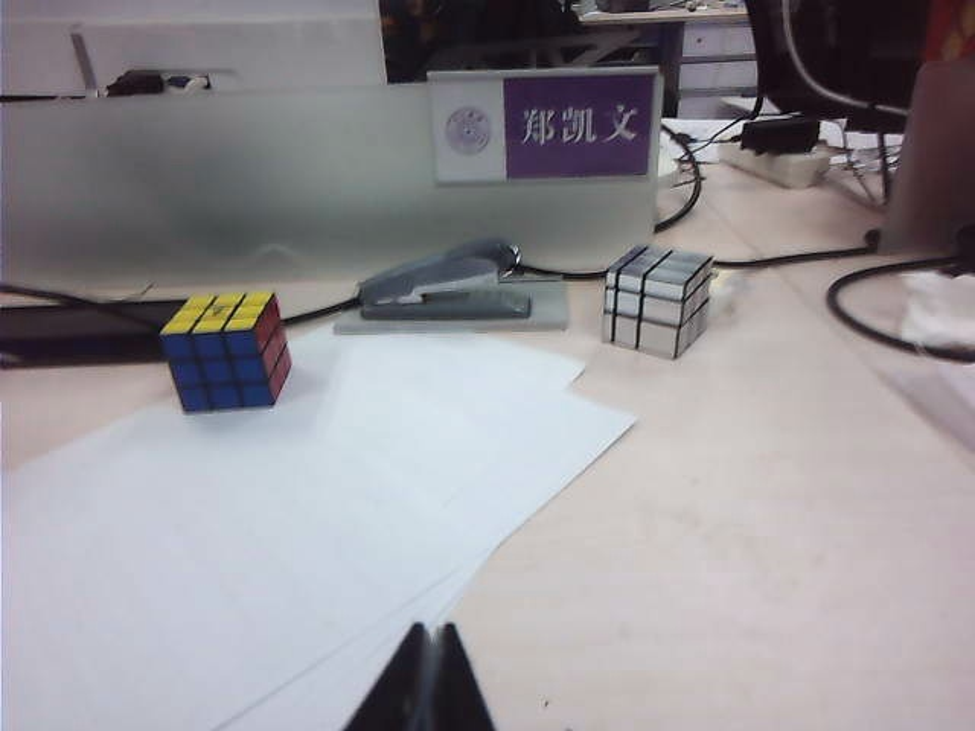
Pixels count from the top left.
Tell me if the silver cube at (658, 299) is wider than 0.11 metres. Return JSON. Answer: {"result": false}
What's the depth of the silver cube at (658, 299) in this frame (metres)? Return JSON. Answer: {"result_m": 0.464}
